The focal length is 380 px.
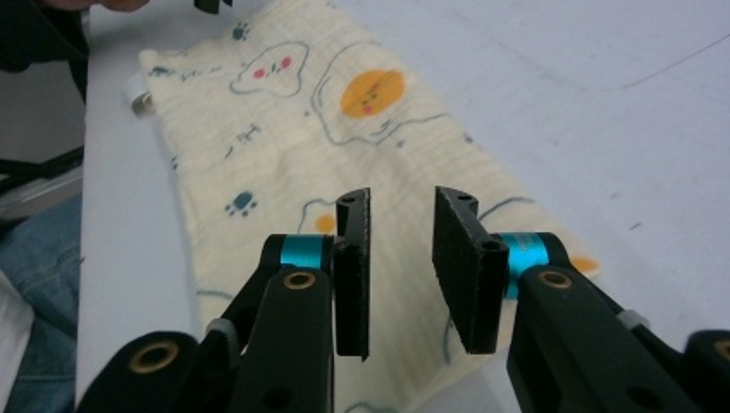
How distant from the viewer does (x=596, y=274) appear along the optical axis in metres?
0.133

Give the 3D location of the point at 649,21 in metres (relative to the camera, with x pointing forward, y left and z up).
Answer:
(0.204, -0.157, 0.102)

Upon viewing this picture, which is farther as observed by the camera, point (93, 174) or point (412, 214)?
point (93, 174)

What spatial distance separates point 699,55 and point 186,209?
0.880 feet

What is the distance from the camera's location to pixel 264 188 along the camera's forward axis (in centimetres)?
19.3

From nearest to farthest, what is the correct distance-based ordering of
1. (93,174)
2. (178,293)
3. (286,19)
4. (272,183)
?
(178,293) < (272,183) < (93,174) < (286,19)

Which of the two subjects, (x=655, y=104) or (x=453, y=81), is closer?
(x=655, y=104)

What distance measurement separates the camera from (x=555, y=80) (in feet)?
0.635

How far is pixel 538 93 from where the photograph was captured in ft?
0.626

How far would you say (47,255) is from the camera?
12.59 inches

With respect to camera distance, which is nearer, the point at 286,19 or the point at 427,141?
the point at 427,141

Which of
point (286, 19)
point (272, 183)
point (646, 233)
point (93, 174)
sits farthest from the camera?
point (286, 19)

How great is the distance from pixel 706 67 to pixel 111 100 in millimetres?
375

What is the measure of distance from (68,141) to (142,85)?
4.838ft

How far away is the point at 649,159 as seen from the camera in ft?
0.509

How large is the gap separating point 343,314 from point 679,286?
4.72 inches

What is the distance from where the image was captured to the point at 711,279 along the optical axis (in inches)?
4.89

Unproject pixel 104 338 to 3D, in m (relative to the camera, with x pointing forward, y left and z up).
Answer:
(0.164, 0.115, -0.058)

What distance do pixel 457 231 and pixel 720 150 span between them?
0.141 meters

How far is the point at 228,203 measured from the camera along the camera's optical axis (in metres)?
0.193

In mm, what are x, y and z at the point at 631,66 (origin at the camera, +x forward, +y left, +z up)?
(188, -135, 71)

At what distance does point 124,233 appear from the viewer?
7.84 inches

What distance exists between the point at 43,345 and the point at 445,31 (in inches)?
14.27
